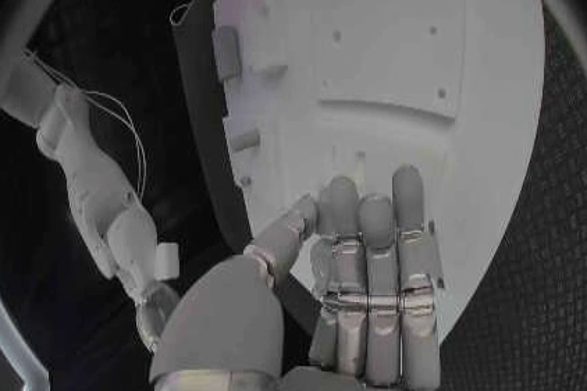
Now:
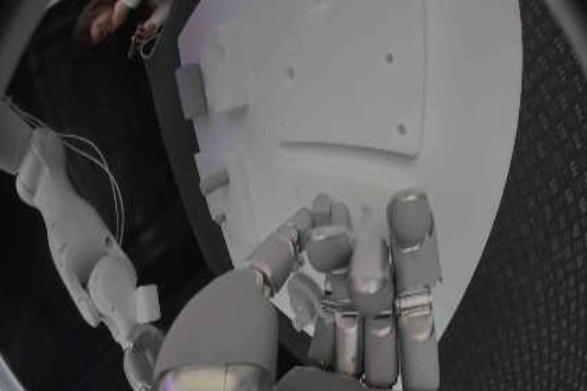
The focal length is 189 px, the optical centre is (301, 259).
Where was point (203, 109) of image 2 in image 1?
[238, 70]
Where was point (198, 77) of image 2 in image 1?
[233, 40]
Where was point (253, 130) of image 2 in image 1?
[291, 89]
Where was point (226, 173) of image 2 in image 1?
[256, 133]
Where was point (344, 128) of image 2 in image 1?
[387, 89]
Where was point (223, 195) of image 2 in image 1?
[251, 155]
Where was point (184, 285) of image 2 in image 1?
[196, 258]
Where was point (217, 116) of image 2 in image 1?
[252, 77]
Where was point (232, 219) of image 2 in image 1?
[258, 181]
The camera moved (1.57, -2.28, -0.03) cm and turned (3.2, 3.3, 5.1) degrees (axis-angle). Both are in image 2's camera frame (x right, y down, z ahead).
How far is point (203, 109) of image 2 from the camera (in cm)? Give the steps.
Same point in image 1: (238, 70)
Lens distortion: too large to triangulate
Depth ≈ 19.4 cm
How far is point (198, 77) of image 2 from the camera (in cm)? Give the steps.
Same point in image 1: (233, 40)
Lens distortion: too large to triangulate
Depth ≈ 17.5 cm
